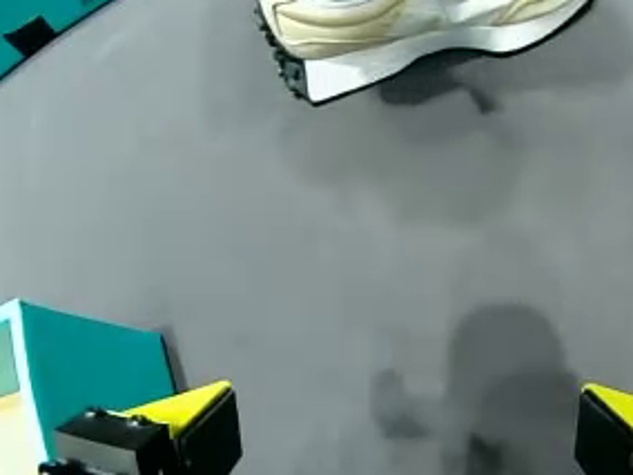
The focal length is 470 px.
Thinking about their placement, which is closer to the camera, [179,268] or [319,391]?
[319,391]

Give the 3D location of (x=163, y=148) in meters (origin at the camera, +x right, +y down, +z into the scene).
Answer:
(-0.133, -0.073, 0.386)

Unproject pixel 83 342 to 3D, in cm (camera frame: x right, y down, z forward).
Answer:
(-14.2, 6.1, 25.3)

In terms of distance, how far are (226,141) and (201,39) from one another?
0.12 meters

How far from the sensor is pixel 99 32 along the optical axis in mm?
469

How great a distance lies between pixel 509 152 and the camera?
0.993ft

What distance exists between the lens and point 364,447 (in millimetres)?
278

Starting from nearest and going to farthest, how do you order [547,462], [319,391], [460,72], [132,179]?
[547,462] → [319,391] → [460,72] → [132,179]

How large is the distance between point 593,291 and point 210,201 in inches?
11.06

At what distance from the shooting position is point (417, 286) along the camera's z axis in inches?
11.65

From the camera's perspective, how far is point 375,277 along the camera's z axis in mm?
306

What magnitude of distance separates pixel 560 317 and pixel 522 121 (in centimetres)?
14.2

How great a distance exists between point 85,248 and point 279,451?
0.777ft

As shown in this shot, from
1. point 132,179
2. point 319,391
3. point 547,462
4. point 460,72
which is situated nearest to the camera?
point 547,462

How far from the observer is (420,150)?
0.32m

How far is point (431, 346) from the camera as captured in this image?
11.15 inches

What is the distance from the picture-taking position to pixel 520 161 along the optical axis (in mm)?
299

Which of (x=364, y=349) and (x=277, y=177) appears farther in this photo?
(x=277, y=177)

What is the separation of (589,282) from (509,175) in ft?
0.30

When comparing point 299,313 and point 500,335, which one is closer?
point 500,335

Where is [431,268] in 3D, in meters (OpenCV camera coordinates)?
(0.073, 0.020, 0.296)

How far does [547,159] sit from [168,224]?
0.944ft

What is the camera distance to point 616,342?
0.25 metres
